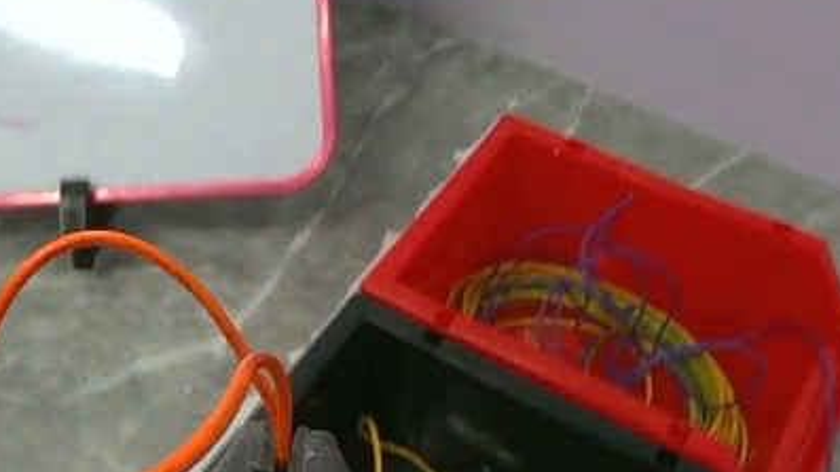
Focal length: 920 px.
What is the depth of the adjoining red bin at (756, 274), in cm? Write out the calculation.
Physical size ~ 17.9 cm
Edges: (458, 173), (836, 433)
Apparent size = sqrt((836 - 458)**2 + (433 - 173)**2) = 459 px
Distance = focal length * physical size / apparent size = 920 * 17.9 / 459 = 35.9 cm
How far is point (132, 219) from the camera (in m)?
0.474
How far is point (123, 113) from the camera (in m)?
0.428
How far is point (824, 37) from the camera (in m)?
0.439
